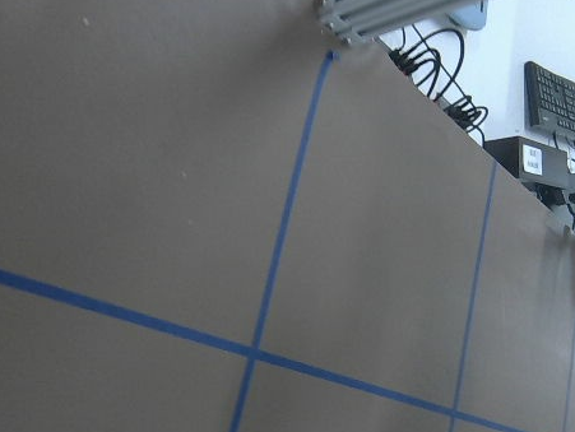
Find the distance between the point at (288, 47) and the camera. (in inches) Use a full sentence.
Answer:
The distance between the lens and the point at (288, 47) is 23.1 inches.
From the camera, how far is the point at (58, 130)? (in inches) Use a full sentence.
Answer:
Measured from the camera, the point at (58, 130) is 16.5 inches away.
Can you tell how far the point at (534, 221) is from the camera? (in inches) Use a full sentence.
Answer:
In this image, the depth of the point at (534, 221) is roughly 36.4 inches.
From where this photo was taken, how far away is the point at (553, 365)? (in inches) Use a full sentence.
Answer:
The estimated depth of the point at (553, 365) from the camera is 37.7 inches.
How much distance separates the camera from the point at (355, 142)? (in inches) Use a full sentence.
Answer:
The point at (355, 142) is at a depth of 25.6 inches.
